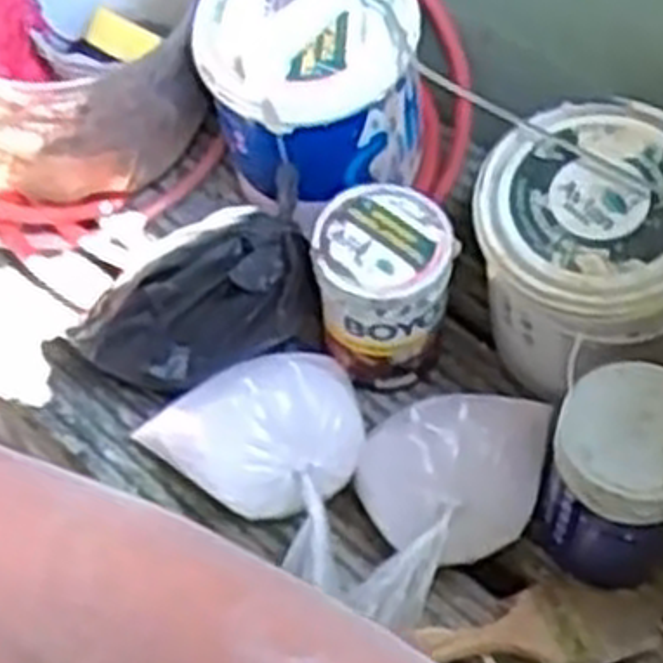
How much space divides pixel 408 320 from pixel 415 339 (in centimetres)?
3.2

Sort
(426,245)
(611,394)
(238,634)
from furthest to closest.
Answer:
(426,245)
(611,394)
(238,634)

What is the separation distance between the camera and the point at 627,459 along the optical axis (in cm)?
90.1

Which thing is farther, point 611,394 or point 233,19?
point 233,19

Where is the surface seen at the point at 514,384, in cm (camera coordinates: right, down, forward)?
(15.6, 4.5, 113.5)

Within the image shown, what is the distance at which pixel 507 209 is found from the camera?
3.162ft

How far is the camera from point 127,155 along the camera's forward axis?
1122 mm

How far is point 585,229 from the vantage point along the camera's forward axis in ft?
3.164

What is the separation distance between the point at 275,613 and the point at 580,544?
76.3 cm

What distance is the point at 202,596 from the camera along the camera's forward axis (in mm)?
281

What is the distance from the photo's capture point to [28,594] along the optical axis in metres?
0.268

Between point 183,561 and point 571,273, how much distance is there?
2.285ft

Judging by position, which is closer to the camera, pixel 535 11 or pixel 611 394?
pixel 611 394

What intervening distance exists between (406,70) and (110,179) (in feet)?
0.910

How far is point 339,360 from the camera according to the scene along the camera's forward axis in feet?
3.601

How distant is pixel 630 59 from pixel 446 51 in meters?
0.164

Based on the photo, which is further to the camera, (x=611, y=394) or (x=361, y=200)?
(x=361, y=200)

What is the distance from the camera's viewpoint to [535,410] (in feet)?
3.481

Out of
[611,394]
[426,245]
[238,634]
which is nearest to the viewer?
[238,634]

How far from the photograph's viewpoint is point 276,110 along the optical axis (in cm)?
102.9

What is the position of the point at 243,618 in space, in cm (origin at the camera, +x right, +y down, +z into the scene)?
(-1.8, 6.0, 28.3)

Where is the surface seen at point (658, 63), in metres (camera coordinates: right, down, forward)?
(0.258, -0.212, 1.042)

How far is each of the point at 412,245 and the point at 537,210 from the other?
10.4cm
